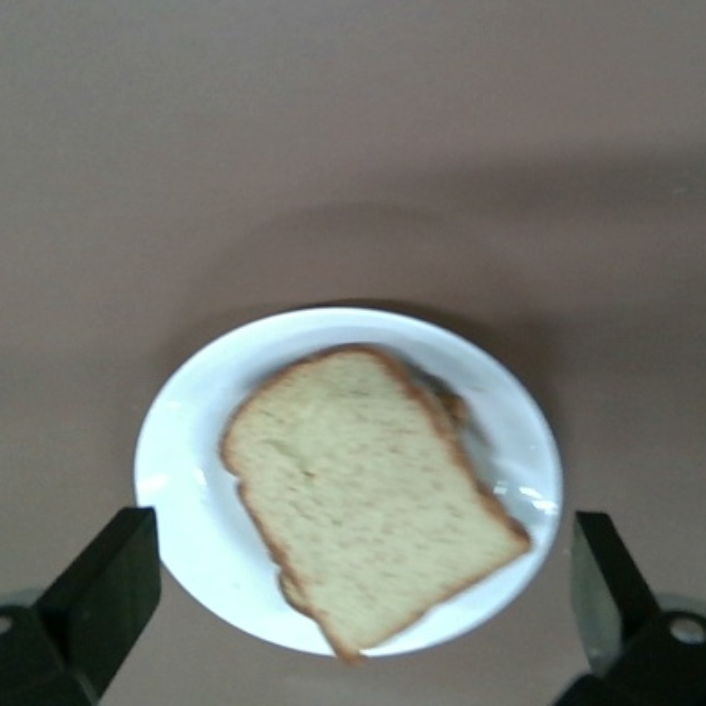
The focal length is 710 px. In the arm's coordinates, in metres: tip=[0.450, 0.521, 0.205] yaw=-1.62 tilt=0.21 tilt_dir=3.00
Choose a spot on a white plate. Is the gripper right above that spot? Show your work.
White plate: at (209, 543)
Where the gripper would land: (400, 259)
Gap right in the image ≈ -0.111 m
Gap up in the image ≈ -0.163 m
Image right, in the arm's axes = (cos(yaw), sin(yaw)) = (cos(-1.62), sin(-1.62)) = (-0.049, -0.999)
Image up, in the arm's axes = (-sin(yaw), cos(yaw)) = (0.999, -0.049)
Move = gap right · image right + gap up · image up = -0.111 · (-0.049, -0.999) + (-0.163) · (0.999, -0.049) = (-0.157, 0.119) m
Goal = tip + move = (0.450, 0.521) + (-0.157, 0.119) = (0.293, 0.640) m
Length of the move = √((-0.157)² + 0.119²) = 0.197 m
Lined up (within 0.02 m)? 0.197 ≥ 0.02, so no
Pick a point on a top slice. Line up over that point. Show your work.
Top slice: at (371, 510)
Where the gripper would land: (400, 259)
Gap right in the image ≈ -0.014 m
Gap up in the image ≈ -0.108 m
Image right, in the arm's axes = (cos(yaw), sin(yaw)) = (cos(-1.62), sin(-1.62)) = (-0.049, -0.999)
Image up, in the arm's axes = (-sin(yaw), cos(yaw)) = (0.999, -0.049)
Move = gap right · image right + gap up · image up = -0.014 · (-0.049, -0.999) + (-0.108) · (0.999, -0.049) = (-0.107, 0.019) m
Goal = tip + move = (0.450, 0.521) + (-0.107, 0.019) = (0.343, 0.540) m
Length of the move = √((-0.107)² + 0.019²) = 0.109 m
Lined up already (within 0.02 m)? 0.109 ≥ 0.02, so no
